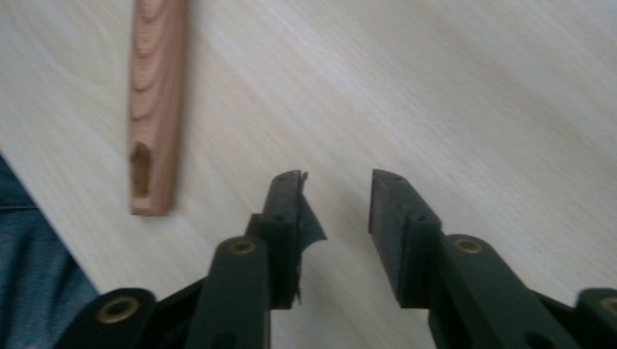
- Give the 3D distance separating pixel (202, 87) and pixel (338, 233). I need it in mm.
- Somewhere around 91 mm.
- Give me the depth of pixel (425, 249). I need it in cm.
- Looks like 7.3 cm.
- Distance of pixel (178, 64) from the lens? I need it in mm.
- It's about 137 mm away.
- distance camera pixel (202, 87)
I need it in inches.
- The depth is 5.8 in.
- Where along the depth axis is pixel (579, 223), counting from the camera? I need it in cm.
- Roughly 12.3 cm from the viewpoint.
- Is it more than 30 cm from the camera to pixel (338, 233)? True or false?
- false
